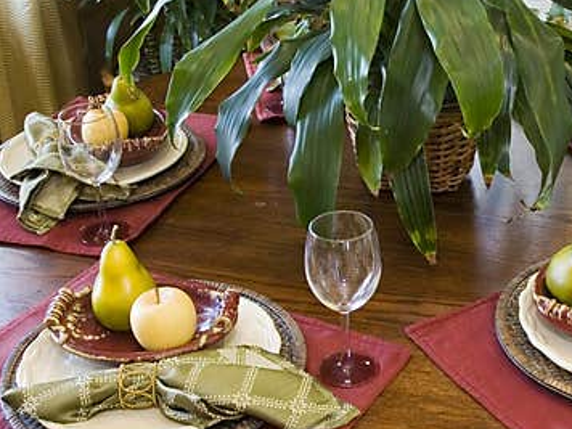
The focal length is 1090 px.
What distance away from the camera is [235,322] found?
116 centimetres

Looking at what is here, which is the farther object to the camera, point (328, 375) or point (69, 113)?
point (69, 113)

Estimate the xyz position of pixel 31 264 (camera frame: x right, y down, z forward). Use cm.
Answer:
(-31, 6, 137)

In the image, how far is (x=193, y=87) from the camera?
4.03ft

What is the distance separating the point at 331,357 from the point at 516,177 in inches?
19.0

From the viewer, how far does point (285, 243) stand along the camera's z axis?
138 centimetres

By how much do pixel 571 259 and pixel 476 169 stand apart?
453 millimetres

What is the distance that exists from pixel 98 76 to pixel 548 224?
2.12 metres

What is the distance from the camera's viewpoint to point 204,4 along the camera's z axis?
2.82 metres

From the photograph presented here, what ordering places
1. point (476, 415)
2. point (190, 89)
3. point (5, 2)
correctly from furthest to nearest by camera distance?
point (5, 2), point (190, 89), point (476, 415)

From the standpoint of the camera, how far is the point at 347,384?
43.3 inches

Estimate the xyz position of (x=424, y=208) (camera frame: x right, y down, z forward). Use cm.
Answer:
(16, -1, 126)

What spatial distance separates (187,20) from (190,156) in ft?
4.30

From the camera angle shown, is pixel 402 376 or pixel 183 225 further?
pixel 183 225

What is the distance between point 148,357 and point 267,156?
1.82 feet

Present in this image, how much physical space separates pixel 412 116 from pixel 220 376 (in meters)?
0.36

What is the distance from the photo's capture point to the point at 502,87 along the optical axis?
43.6 inches

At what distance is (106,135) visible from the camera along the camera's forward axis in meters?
1.38

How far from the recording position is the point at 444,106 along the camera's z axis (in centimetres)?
134

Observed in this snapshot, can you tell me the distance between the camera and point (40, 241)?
141cm

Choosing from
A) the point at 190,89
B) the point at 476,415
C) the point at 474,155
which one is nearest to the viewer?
the point at 476,415

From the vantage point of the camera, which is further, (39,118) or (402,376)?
(39,118)

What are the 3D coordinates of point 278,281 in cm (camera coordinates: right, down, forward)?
(-1, 8, 130)
